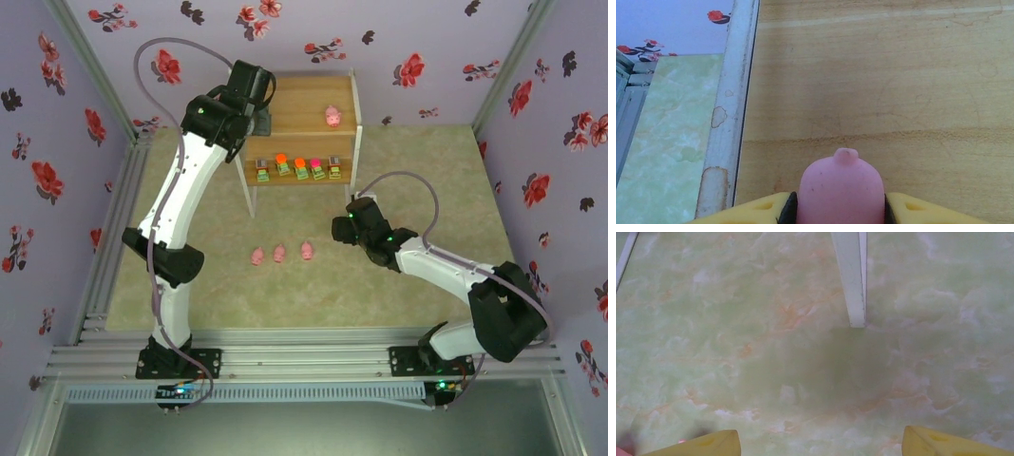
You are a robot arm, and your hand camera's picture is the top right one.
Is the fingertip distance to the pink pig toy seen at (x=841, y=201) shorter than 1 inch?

Yes

